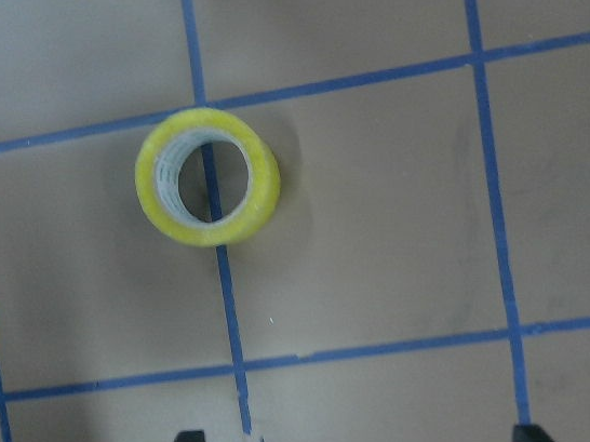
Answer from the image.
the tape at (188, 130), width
11.5 cm

